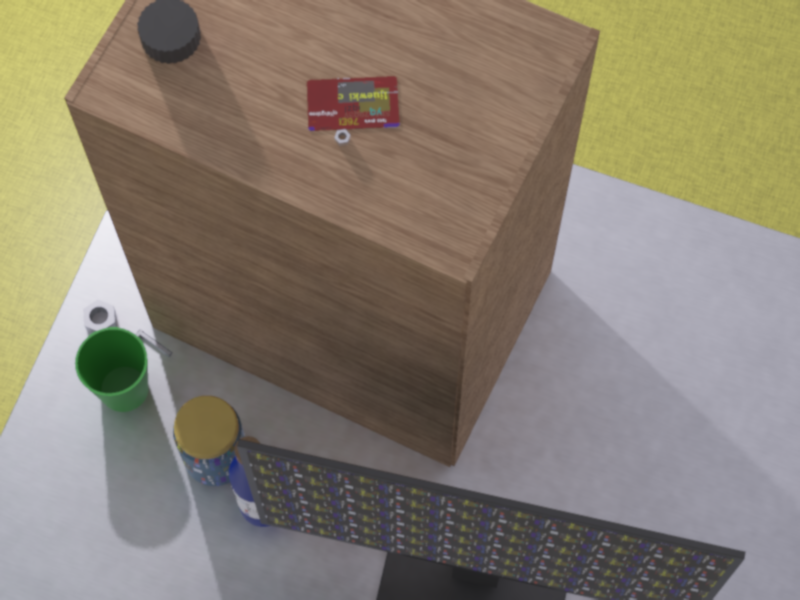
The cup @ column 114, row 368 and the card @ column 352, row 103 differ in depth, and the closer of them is the card.
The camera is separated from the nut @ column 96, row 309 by 2.2 m.
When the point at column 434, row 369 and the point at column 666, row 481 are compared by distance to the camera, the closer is the point at column 434, row 369.
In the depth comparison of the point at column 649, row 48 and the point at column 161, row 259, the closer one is the point at column 161, row 259.
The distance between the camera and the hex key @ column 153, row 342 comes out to 2.2 m.
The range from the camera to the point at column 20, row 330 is 2.9 m.
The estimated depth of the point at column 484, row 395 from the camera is 2.1 m.
